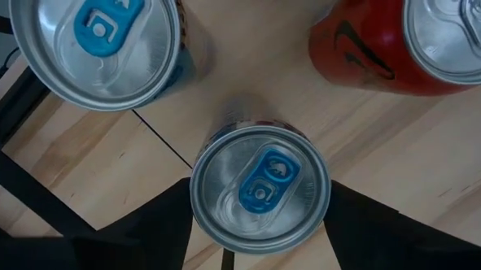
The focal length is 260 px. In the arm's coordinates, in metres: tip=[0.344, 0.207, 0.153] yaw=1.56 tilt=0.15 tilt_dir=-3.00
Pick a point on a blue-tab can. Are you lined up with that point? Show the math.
Blue-tab can: at (260, 193)
Spot straight below the gripper: (264, 194)
Gap right in the image: about -0.002 m
Gap up in the image: about 0.006 m
Image right, in the arm's axes = (cos(yaw), sin(yaw)) = (cos(1.56), sin(1.56)) = (0.011, 1.000)
Image up, in the arm's axes = (-sin(yaw), cos(yaw)) = (-1.000, 0.011)
Move = gap right * image right + gap up * image up = -0.002 * (0.011, 1.000) + 0.006 * (-1.000, 0.011) = (-0.006, -0.002) m
New position = tip + move = (0.344, 0.207) + (-0.006, -0.002) = (0.338, 0.205) m
Distance to move = sqrt((-0.006)^2 + (-0.002)^2) = 0.006 m
Lined up (within 0.02 m)? 0.006 < 0.02, so yes
